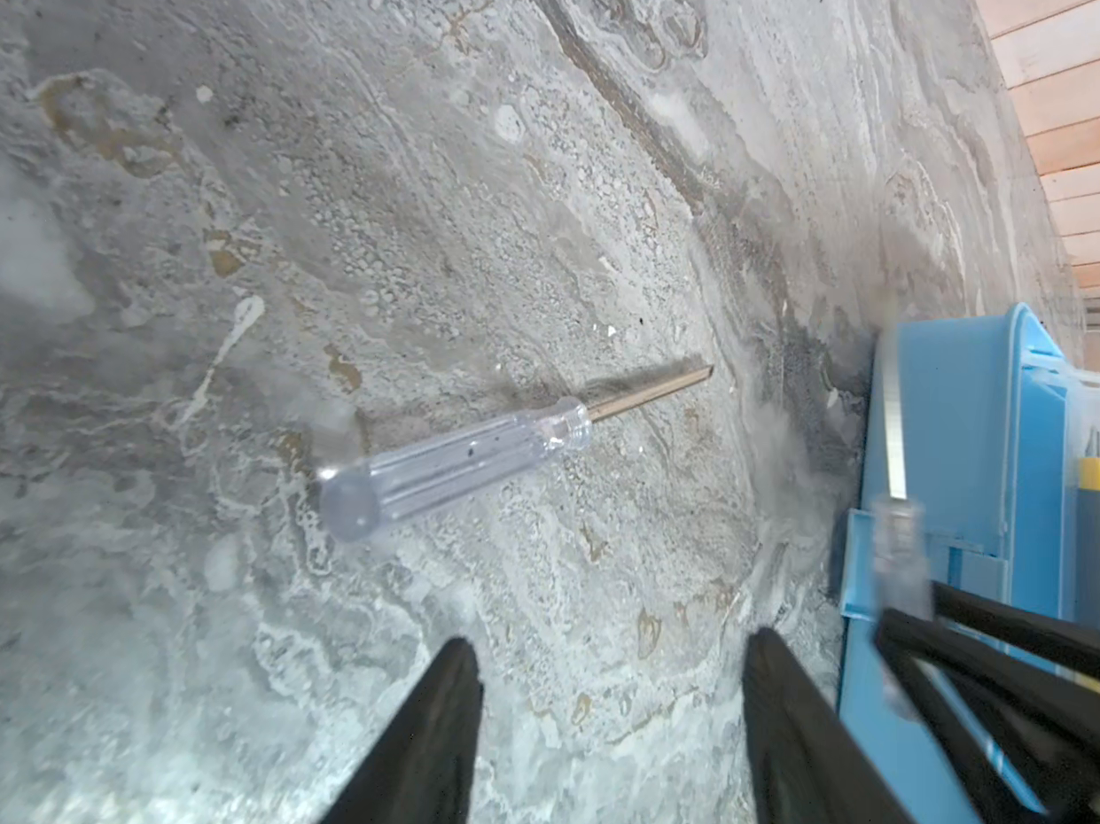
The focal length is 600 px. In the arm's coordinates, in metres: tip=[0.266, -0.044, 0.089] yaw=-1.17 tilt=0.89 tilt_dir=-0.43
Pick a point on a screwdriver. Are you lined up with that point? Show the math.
Screwdriver: pixel (376, 492)
Where the gripper would land, going straight down: (393, 561)
Offset right in the picture ~ -0.005 m
Offset up in the picture ~ 0.016 m
Picture right, in the arm's axes = (cos(yaw), sin(yaw)) = (cos(-1.17), sin(-1.17)) = (0.390, -0.921)
Picture up, in the arm's axes = (-sin(yaw), cos(yaw)) = (0.921, 0.390)
Move = offset right * picture right + offset up * picture up = -0.005 * (0.390, -0.921) + 0.016 * (0.921, 0.390) = (0.013, 0.011) m
Goal = tip + move = (0.266, -0.044) + (0.013, 0.011) = (0.279, -0.033) m
Distance to move = sqrt(0.013**2 + 0.011**2) = 0.017 m
Lined up (within 0.02 m)? 0.017 < 0.02, so yes
